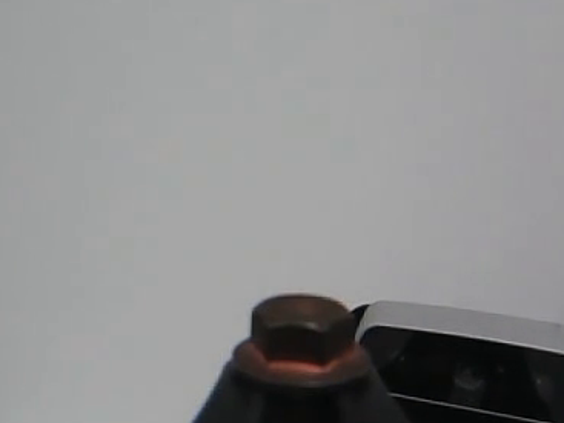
dist the surface at (128, 388) to the surface at (31, 56)? Tell me briefly.
It comes to 34.0cm.
I need the actual distance from the surface at (404, 31) to the surface at (197, 380), not the on-screen one. Tell me briefly.
Roughly 38.6cm in a straight line.
What's the depth of the surface at (523, 53) in this frame? Tell me briefly.
I'd say 60.9cm.
Where along the depth axis is the surface at (128, 388), counting from the camera? Tell me briefly.
Somewhere near 77.1cm.
